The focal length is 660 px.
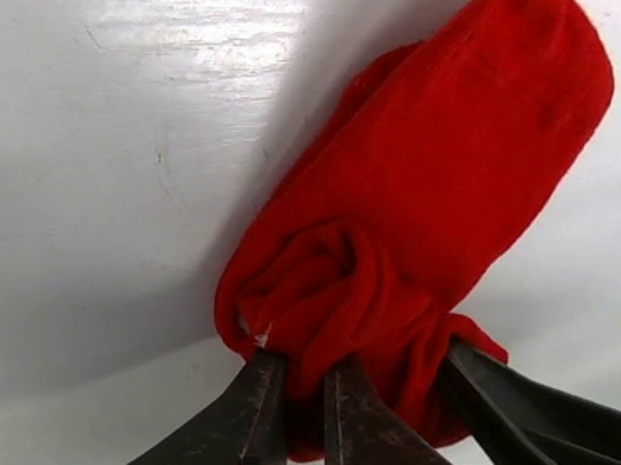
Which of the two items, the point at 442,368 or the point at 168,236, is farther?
the point at 442,368

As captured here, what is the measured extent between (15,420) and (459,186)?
108mm

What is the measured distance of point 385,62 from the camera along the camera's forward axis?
13.4 cm

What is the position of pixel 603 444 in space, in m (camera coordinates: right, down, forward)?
(0.071, 0.051, 0.152)

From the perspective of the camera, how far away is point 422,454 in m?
0.081

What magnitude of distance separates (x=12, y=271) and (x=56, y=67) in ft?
0.125

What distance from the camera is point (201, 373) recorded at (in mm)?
157

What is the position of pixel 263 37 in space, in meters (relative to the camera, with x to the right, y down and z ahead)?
(-0.008, -0.035, 0.120)

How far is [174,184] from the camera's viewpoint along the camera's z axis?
127 mm

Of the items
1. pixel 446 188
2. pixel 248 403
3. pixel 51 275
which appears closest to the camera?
pixel 248 403

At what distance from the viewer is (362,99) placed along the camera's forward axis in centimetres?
13.4

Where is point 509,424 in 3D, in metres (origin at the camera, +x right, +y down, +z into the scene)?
(0.042, 0.041, 0.135)

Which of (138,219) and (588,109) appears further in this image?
(588,109)

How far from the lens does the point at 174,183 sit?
0.127 meters

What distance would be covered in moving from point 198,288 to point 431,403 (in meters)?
0.064

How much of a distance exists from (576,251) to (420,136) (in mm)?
106

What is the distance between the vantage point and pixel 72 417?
0.473 feet

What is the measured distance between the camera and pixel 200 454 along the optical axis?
0.082 metres

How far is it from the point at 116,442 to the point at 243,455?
0.086 m

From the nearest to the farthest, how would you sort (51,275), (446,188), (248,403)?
(248,403)
(51,275)
(446,188)

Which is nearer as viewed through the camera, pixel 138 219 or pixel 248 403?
pixel 248 403

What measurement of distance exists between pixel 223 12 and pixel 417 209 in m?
0.058

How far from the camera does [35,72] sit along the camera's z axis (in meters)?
0.104
